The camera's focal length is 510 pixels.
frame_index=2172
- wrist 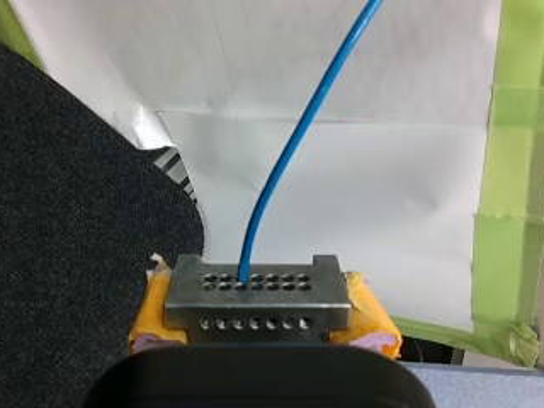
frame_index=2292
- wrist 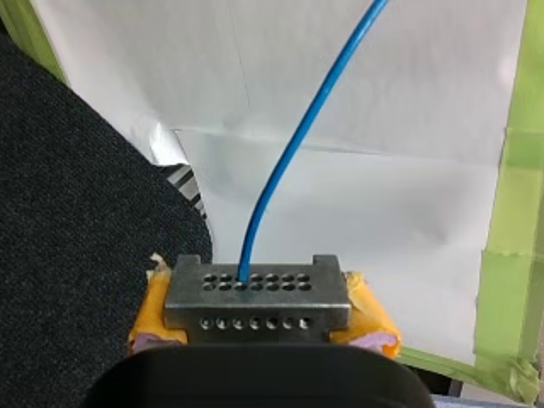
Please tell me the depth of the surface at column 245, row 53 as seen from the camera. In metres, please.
0.374
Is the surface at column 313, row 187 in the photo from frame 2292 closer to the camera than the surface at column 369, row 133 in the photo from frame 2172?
no
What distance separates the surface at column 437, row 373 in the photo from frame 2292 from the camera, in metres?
0.455
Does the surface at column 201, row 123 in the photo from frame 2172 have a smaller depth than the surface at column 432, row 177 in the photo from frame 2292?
no
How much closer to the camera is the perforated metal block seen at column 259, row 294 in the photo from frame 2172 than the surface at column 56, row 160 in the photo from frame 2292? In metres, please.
0.315
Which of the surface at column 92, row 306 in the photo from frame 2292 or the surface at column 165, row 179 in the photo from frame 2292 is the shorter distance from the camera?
surface at column 92, row 306 in the photo from frame 2292
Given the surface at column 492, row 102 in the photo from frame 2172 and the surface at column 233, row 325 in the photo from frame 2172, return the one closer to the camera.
surface at column 233, row 325 in the photo from frame 2172
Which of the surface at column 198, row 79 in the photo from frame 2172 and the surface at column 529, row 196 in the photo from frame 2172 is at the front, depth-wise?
surface at column 529, row 196 in the photo from frame 2172
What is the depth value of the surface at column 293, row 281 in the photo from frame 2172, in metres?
0.123
